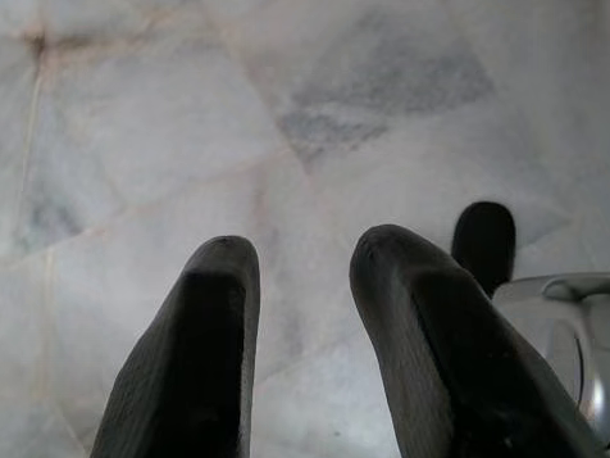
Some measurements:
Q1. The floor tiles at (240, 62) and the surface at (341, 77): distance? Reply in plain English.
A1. It's about 134 millimetres.

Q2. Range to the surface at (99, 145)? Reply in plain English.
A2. The depth is 695 millimetres.

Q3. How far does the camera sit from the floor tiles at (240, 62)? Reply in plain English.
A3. Maybe 672 millimetres.

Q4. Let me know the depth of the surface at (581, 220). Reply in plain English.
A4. Maybe 649 millimetres.

